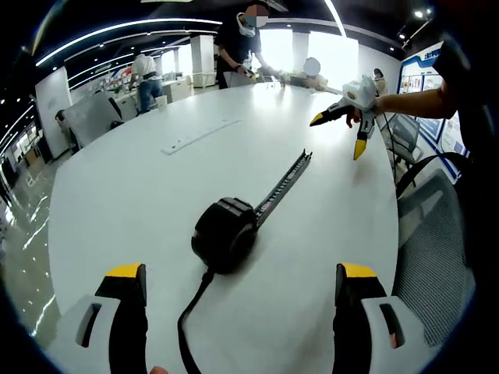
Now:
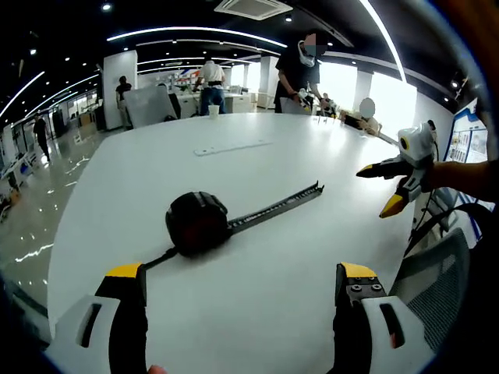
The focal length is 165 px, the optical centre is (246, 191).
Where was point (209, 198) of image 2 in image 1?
[237, 203]
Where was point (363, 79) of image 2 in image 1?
[300, 39]
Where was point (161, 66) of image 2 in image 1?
[91, 75]
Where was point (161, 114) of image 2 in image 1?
[105, 122]
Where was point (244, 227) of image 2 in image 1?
[264, 218]
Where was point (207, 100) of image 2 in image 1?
[145, 94]
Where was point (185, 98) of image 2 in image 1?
[123, 99]
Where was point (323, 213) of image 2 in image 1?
[321, 179]
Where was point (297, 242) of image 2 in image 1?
[316, 214]
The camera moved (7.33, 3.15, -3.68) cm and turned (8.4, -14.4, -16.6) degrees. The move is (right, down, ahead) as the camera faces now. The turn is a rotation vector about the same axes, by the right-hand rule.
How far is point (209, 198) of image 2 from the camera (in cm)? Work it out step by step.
Same point in image 1: (237, 203)
Lens distortion: small
With the camera's turn undone = (237, 203) rotated by (-8.4, 14.4, 16.6) degrees = (272, 231)
Shift in x = 272 − 209 = 63 px
Pixels from centre = 272 − 246 = 26 px
Depth = (focal length × move right − pixels from centre × move ahead) ÷ shift = (165 × 7.33 − 26 × (-3.68)) ÷ 63 = (1209.45 − (-95.68)) ÷ 63 = 1305.13 ÷ 63 = 20.7 cm
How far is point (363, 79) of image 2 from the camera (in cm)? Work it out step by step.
Same point in image 1: (300, 39)
Lens distortion: too large to triangulate
Depth ≈ 317.8 cm
